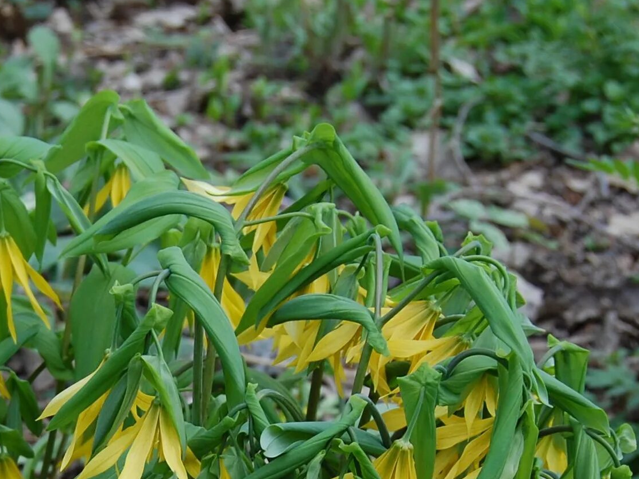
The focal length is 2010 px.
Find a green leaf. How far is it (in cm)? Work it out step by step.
Location: (154, 212)
Edges: (65, 246), (230, 214)
Apparent size = sqrt((230 - 65)^2 + (246 - 214)^2) = 168 px
Real size: about 7.4 cm
Distance from the camera = focal length * real size / apparent size = 2010 * 7.4 / 168 = 88.5 cm
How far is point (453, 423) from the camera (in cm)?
89.5
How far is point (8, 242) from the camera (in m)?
0.955
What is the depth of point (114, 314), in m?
0.935
